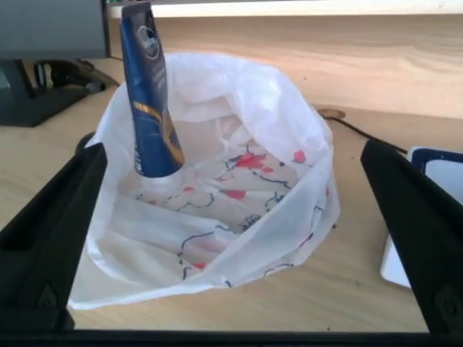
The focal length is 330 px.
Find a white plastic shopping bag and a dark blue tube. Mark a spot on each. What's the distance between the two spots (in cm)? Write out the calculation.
White plastic shopping bag: at (284, 202), depth: about 29.9 cm
Dark blue tube: at (151, 100), depth: about 32.1 cm
Gap across the image: about 15.7 cm
Depth gap = 32.1 - 29.9 = 2.2 cm
Total distance = sqrt(gap across the image^2 + depth gap^2) = sqrt(15.7^2 + 2.2^2) = 15.9 cm
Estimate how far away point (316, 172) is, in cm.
33.4
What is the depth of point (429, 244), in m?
0.085
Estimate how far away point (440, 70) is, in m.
0.479
